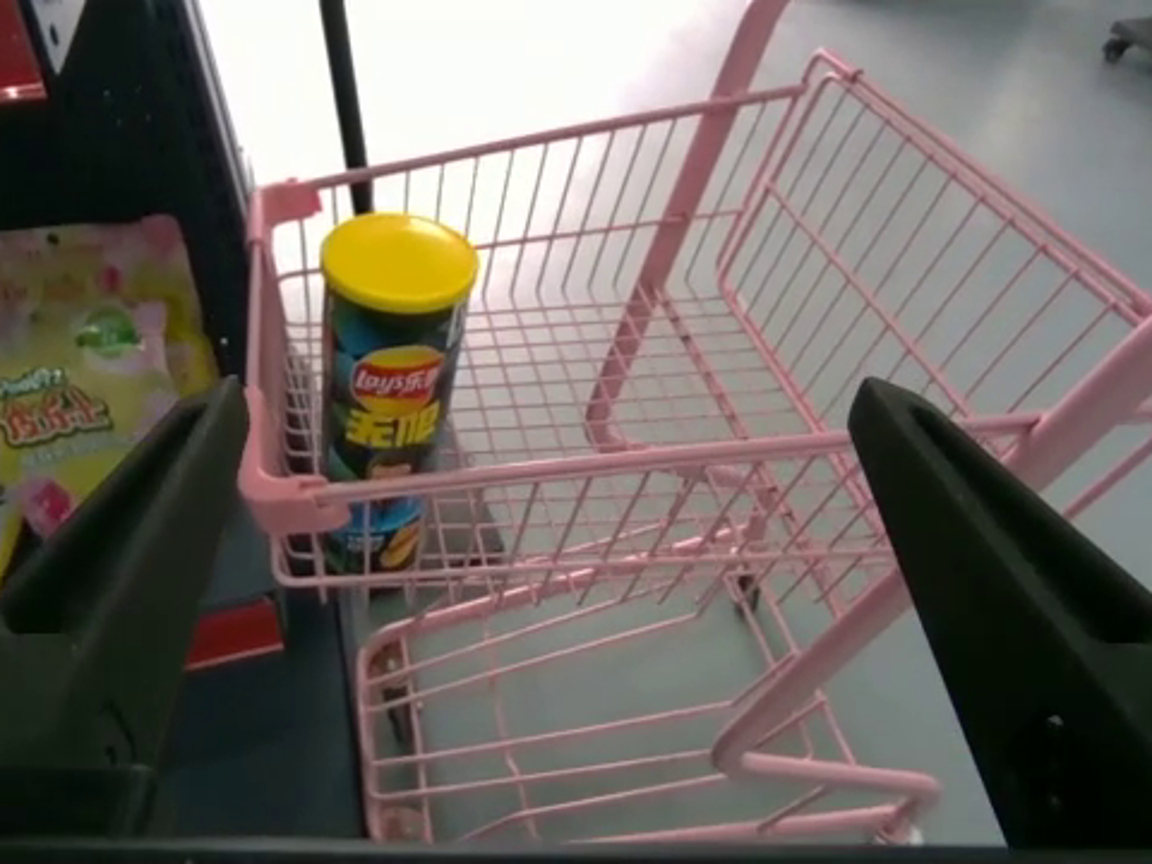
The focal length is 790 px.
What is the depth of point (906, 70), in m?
2.469
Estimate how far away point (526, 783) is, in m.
0.929
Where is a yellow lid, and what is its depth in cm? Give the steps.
Position in the image: (399, 262)
Opposite edges: (322, 264), (476, 264)
Apparent size = 476 − 322 = 154 px
True size ≈ 6.4 cm
Depth = focal length × true size ÷ apparent size = 790 × 6.4 ÷ 154 = 32.8 cm
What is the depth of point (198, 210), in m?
0.581
